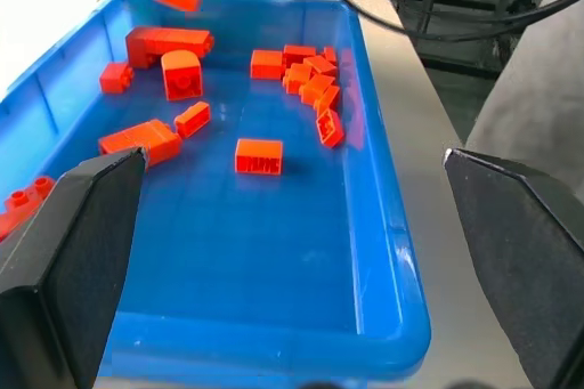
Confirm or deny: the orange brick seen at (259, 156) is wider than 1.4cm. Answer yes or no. Yes.
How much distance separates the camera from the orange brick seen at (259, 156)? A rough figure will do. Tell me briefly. Maybe 29cm.
